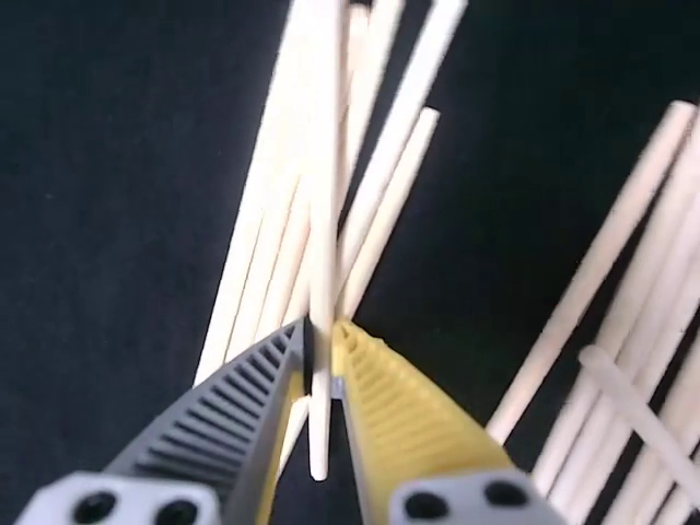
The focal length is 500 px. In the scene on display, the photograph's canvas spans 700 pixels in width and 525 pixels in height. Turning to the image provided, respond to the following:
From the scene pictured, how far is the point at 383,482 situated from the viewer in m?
0.082

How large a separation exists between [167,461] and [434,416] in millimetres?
49

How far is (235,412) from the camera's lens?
0.096m

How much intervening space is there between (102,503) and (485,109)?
9.9 centimetres

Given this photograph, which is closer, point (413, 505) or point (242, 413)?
point (413, 505)

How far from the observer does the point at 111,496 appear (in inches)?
2.83

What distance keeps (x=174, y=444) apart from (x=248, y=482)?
1.5 cm

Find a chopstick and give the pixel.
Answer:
[325,197]

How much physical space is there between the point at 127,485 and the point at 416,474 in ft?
0.148

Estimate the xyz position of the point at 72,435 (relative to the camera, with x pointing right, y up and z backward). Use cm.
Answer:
(-8.0, -5.4, -15.0)

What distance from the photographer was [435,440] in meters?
0.090

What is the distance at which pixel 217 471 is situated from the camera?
0.271 ft

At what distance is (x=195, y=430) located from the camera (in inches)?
3.59

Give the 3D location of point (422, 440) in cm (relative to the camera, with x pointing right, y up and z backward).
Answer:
(1.5, -3.3, -9.0)

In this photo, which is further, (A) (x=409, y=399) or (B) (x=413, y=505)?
(A) (x=409, y=399)

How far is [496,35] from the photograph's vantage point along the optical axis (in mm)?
102

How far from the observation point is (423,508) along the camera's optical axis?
0.074 m
